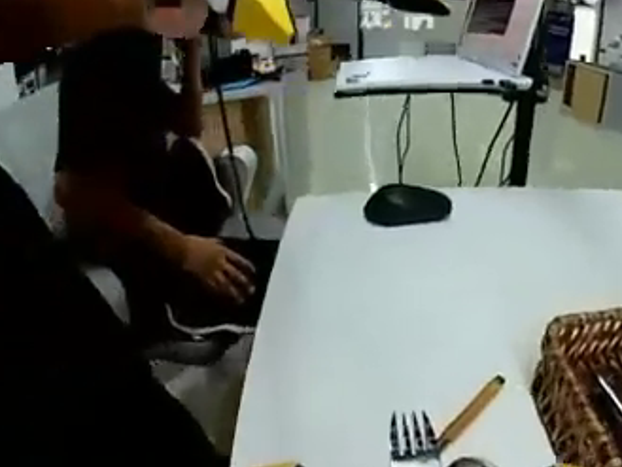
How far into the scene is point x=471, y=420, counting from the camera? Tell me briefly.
The camera sees point x=471, y=420 at a depth of 21.1 cm.

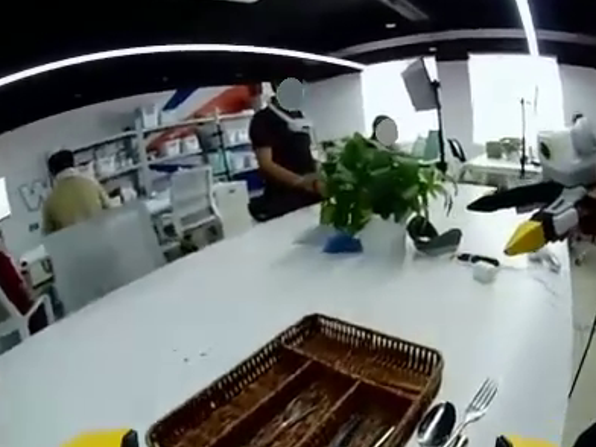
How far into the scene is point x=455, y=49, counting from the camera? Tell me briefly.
The camera sees point x=455, y=49 at a depth of 431.1 cm.

